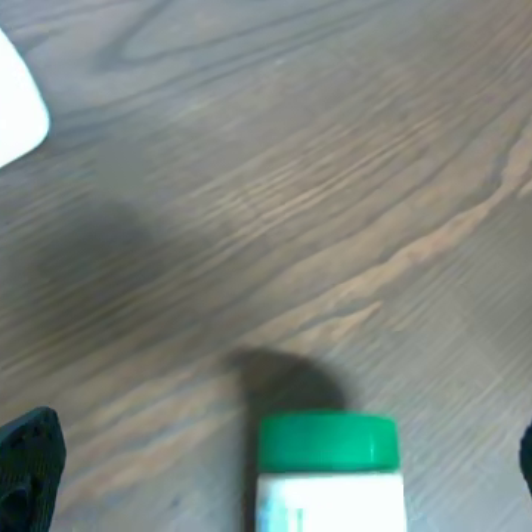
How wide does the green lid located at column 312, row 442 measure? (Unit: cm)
2.3 centimeters
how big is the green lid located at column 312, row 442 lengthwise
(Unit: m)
0.059 meters
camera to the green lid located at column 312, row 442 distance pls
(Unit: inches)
7.8 inches
